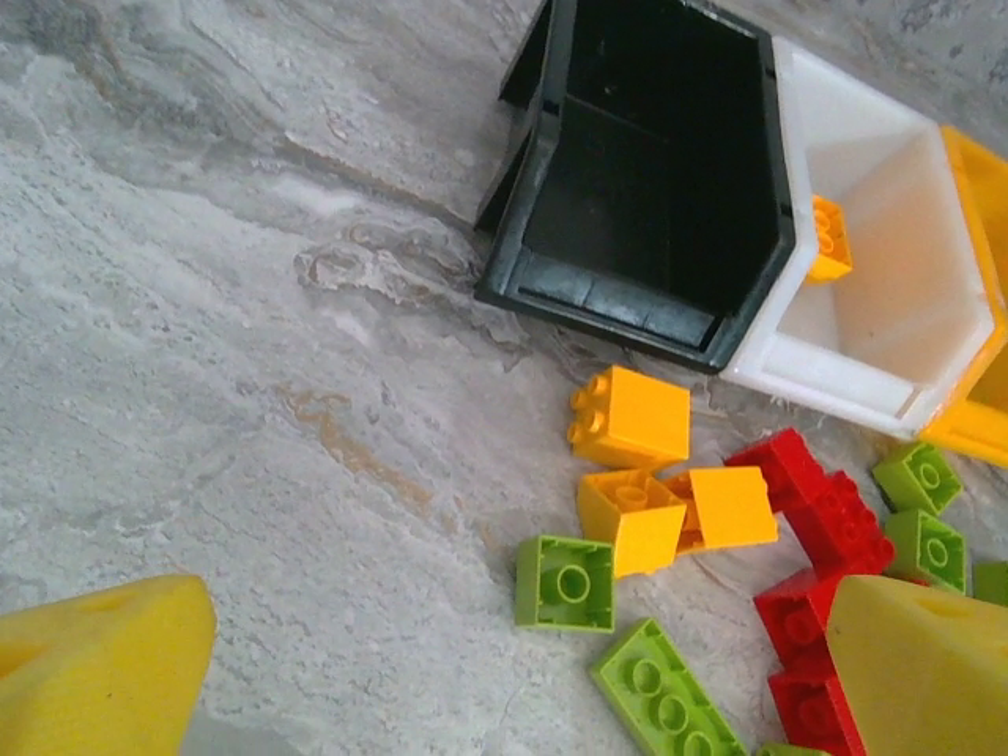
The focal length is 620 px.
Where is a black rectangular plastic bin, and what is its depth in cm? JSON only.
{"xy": [635, 208], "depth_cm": 34.1}
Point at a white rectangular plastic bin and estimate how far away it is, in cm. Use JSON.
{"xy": [870, 347], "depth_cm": 35.7}
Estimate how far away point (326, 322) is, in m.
0.249
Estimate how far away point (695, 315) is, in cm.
26.9
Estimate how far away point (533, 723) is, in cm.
22.0
